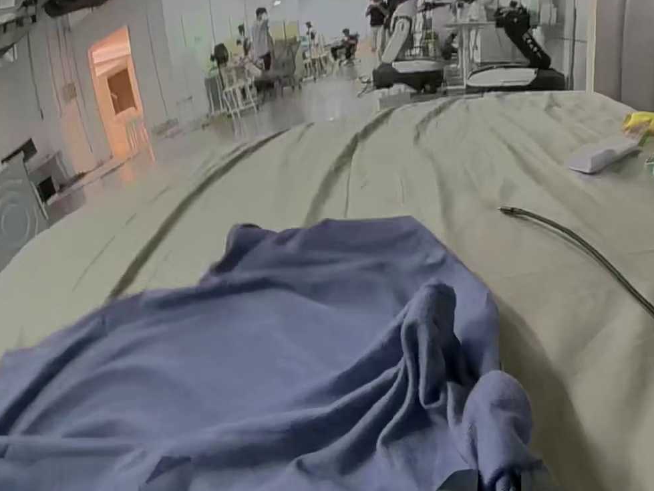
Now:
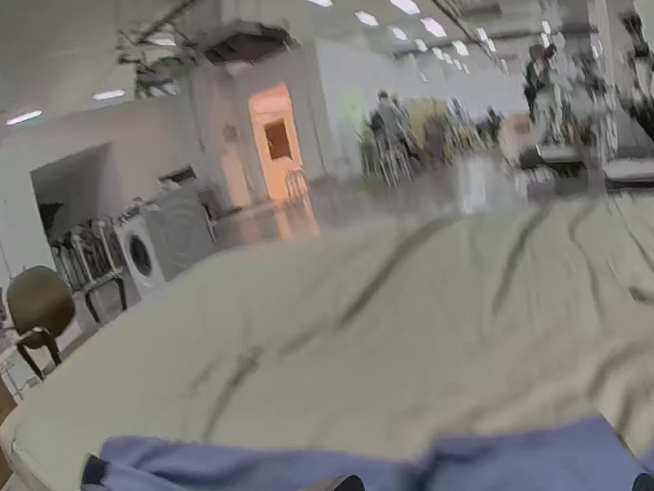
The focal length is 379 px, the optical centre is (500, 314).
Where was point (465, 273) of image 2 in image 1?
[264, 207]
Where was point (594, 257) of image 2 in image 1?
[447, 165]
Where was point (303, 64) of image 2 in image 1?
[145, 0]
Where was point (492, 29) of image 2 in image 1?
out of view
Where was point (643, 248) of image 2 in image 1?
[516, 150]
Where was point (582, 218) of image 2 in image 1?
[432, 118]
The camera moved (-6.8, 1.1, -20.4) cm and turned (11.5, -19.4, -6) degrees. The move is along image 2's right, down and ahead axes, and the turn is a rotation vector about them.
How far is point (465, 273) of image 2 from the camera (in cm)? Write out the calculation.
Match in image 1: (264, 207)
Lens distortion: too large to triangulate
Depth by eye ≈ 71.3 cm
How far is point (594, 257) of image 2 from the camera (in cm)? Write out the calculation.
Match in image 1: (447, 165)
Lens distortion: too large to triangulate
Depth by eye ≈ 71.2 cm
